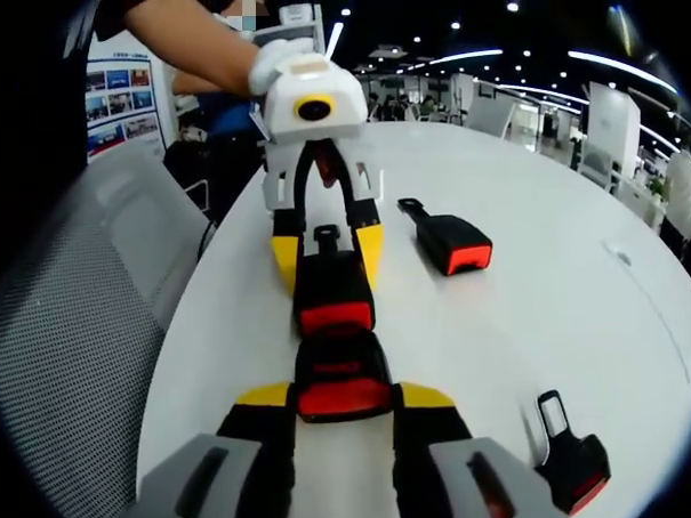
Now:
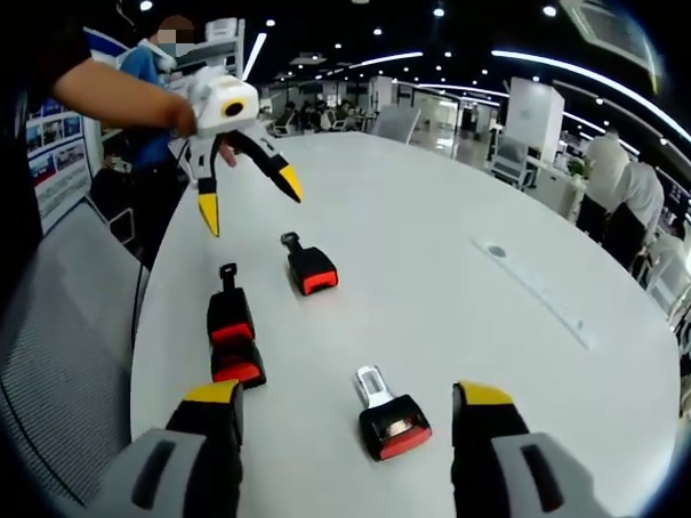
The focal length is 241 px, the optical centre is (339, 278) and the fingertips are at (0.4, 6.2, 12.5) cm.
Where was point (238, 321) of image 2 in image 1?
[348, 299]
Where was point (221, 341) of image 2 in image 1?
[316, 327]
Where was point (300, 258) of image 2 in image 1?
[436, 225]
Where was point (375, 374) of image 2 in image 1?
[557, 405]
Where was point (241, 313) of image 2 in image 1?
[354, 288]
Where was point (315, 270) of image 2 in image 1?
[464, 242]
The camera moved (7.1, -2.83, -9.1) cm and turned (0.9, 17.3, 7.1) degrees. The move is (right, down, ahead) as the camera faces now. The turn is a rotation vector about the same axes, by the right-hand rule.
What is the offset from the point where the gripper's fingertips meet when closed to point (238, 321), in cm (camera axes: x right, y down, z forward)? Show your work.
In image 1: (348, 299)
Lens distortion: too large to triangulate
Estimated depth ≈ 23.1 cm
Right of the camera ≈ -10.5 cm
Down from the camera ≈ 4.4 cm
From the fingertips = (right, down, depth) - fingertips = (-10.5, 4.4, 23.1) - (0.4, 6.2, 12.5) = (-10.9, -1.8, 10.6) cm
Is that point where the fingertips would close? no
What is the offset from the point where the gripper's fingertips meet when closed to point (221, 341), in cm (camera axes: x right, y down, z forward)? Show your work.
In image 1: (316, 327)
Lens distortion: too large to triangulate
Estimated depth ≈ 22.1 cm
Right of the camera ≈ -12.2 cm
Down from the camera ≈ 6.5 cm
From the fingertips = (right, down, depth) - fingertips = (-12.2, 6.5, 22.1) - (0.4, 6.2, 12.5) = (-12.6, 0.3, 9.6) cm
Is that point where the fingertips would close? no
